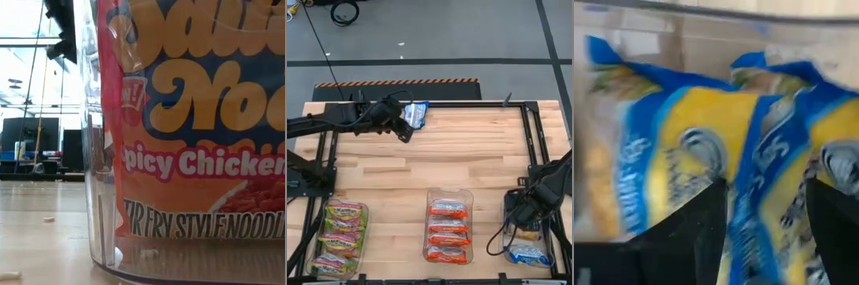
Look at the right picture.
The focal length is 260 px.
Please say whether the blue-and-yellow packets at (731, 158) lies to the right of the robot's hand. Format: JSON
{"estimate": false}

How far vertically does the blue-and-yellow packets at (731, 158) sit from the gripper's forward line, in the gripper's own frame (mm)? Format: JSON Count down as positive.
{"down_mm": -13}

